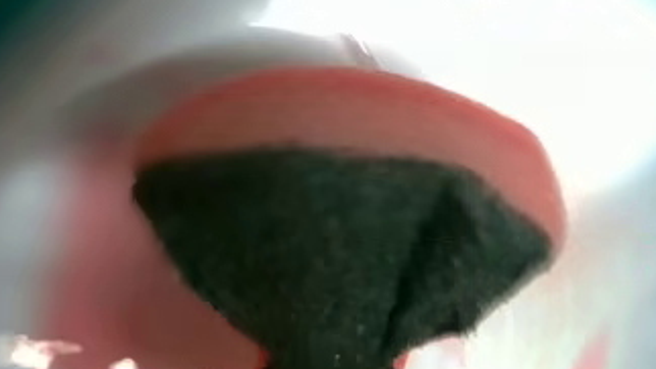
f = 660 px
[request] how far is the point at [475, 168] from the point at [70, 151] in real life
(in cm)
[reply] 7.6 centimeters.
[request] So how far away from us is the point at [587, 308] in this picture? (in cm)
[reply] 15.8 centimeters.
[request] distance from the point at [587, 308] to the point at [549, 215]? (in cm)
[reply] 2.8 centimeters.
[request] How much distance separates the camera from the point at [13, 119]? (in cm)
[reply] 11.3 centimeters.
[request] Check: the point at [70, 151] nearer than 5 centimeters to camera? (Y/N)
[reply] N.
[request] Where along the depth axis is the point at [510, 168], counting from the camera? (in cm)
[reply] 13.6 centimeters.
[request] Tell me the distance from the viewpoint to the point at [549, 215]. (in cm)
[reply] 14.7 centimeters.
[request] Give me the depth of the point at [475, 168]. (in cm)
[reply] 13.1 centimeters.
